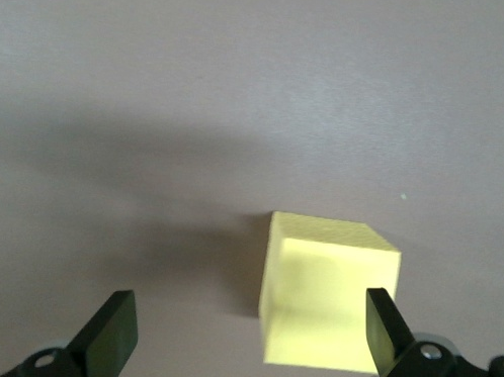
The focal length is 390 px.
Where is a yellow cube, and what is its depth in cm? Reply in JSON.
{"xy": [323, 262], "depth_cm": 19.1}
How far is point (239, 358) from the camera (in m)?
0.246
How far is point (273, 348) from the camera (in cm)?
19.1
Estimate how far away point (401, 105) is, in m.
0.245
